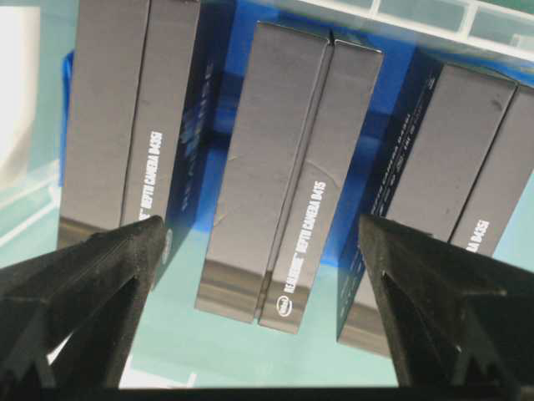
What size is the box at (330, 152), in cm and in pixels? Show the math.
Real span ~ 14.1 cm
Edge pixels: (282, 330), (360, 45)
Span in pixels = sqrt((360 - 282)**2 + (330 - 45)**2) = 295 px
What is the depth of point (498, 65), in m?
0.265
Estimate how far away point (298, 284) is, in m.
0.263
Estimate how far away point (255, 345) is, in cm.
38.5
